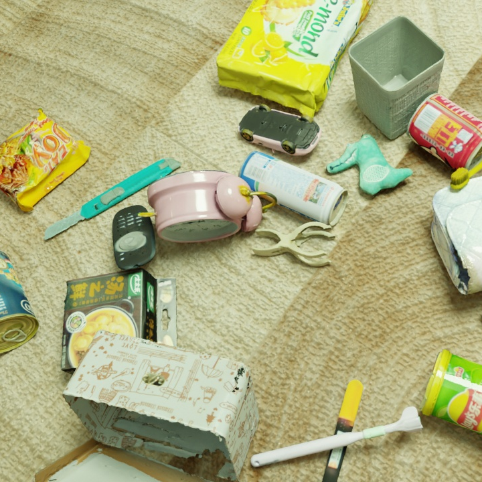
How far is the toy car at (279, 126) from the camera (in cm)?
82.5
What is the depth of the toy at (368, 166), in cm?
78.9
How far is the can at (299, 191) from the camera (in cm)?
77.4
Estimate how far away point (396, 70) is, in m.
0.735
